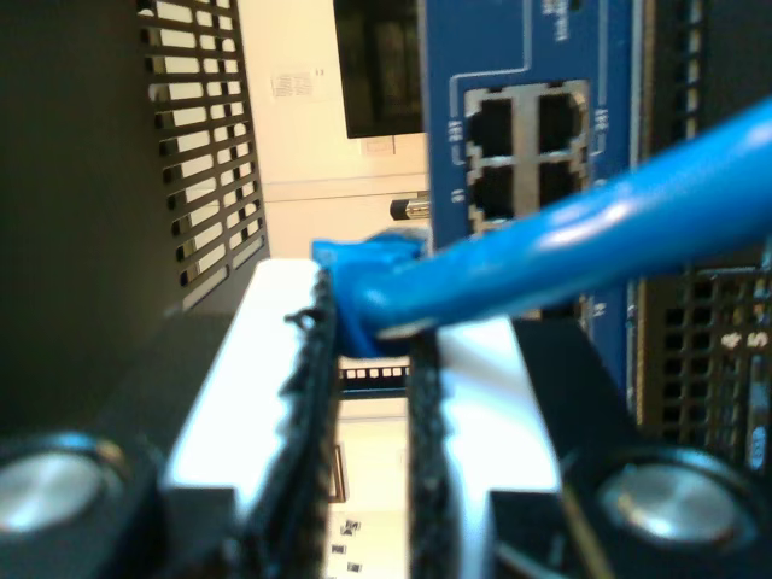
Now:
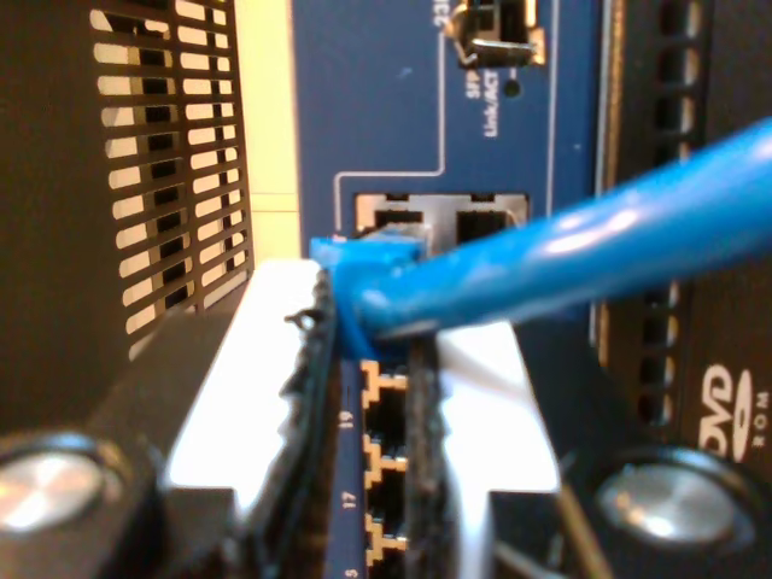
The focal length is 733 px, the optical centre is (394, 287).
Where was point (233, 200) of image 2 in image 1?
[244, 173]
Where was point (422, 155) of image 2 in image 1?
[513, 56]
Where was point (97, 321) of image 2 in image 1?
[155, 275]
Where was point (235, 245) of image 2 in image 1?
[248, 215]
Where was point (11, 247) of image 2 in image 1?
[92, 206]
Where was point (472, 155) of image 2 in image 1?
[548, 54]
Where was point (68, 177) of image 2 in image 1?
[126, 146]
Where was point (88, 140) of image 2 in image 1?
[138, 113]
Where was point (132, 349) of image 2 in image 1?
[182, 302]
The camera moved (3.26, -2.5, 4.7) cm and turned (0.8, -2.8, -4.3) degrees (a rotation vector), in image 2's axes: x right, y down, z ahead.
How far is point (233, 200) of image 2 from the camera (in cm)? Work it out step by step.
Match in image 1: (244, 173)
Lens distortion: small
Without the rotation = (244, 173) rotated by (-0.8, 2.8, 4.3) degrees = (290, 175)
Disparity in x = 290 − 233 = 57 px
Pixels from centre = 290 − 394 = -104 px
Depth = (focal length × move right − pixels from centre × move ahead) ÷ disparity = (733 × 3.26 − (-104) × 4.7) ÷ 57 = (2389.58 − (-488.8)) ÷ 57 = 2878.38 ÷ 57 = 50.5 cm
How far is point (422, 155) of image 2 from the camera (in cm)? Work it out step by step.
Match in image 1: (513, 56)
Lens distortion: small
Without the rotation = (513, 56) rotated by (-0.8, 2.8, 4.3) degrees = (566, 76)
Disparity in x = 566 − 422 = 144 px
Pixels from centre = 566 − 394 = 172 px
Depth = (focal length × move right − pixels from centre × move ahead) ÷ disparity = (733 × 3.26 − 172 × 4.7) ÷ 144 = (2389.58 − 808.4) ÷ 144 = 1581.18 ÷ 144 = 11.0 cm
